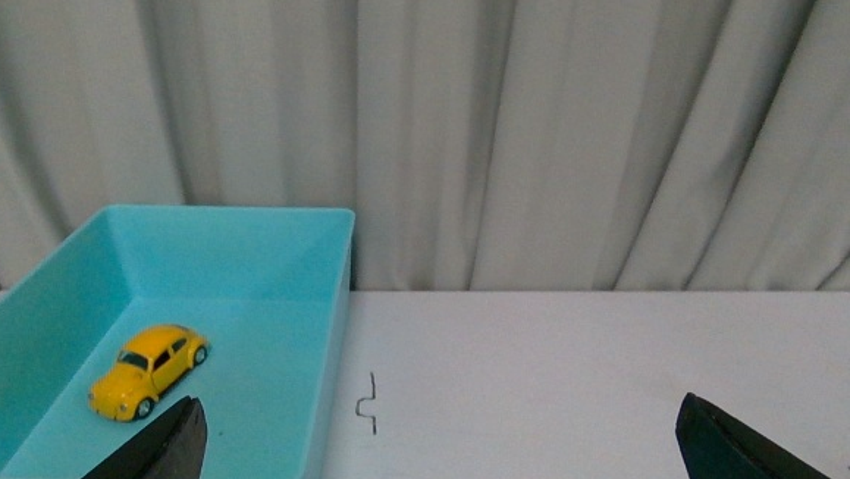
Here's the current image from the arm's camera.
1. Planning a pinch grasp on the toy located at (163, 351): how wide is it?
To fit around the toy located at (163, 351), the fingers should spread 47 millimeters.
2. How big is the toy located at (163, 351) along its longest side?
The overall length of the toy located at (163, 351) works out to 89 millimeters.
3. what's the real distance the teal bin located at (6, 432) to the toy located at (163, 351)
The teal bin located at (6, 432) and the toy located at (163, 351) sit about 117 millimeters from each other.
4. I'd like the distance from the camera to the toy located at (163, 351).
The toy located at (163, 351) has a depth from the camera of 451 millimeters.
